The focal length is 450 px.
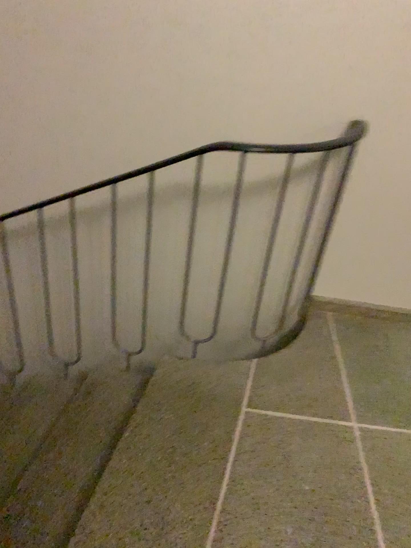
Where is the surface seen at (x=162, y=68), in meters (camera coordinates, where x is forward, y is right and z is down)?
(1.75, -0.16, -0.77)

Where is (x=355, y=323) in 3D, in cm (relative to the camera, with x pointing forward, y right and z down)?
(220, 73, 27)

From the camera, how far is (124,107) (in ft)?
6.05

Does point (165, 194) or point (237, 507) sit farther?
point (165, 194)

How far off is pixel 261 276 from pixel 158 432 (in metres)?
0.88

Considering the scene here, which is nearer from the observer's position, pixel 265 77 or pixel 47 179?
pixel 265 77

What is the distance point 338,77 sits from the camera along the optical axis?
171 cm

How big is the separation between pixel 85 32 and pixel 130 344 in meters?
1.52

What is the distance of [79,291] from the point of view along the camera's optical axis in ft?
7.74

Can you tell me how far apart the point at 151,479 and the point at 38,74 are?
61.4 inches

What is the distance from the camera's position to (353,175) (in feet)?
6.25

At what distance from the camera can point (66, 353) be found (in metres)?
2.57

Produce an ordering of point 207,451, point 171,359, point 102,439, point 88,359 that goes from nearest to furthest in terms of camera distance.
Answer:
1. point 207,451
2. point 102,439
3. point 171,359
4. point 88,359

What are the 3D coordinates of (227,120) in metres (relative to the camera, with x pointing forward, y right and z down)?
(1.83, 0.09, -0.60)

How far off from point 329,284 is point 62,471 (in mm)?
1433

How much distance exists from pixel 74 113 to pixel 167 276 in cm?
86

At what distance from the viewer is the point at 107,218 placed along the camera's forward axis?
7.00 ft

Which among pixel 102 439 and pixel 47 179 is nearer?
pixel 102 439

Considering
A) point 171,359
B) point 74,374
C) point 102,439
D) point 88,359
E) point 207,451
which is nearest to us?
point 207,451

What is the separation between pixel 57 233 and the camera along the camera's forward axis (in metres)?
2.24

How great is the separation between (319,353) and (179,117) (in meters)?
1.19

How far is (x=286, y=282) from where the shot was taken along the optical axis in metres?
2.24

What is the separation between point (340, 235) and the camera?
6.80 ft
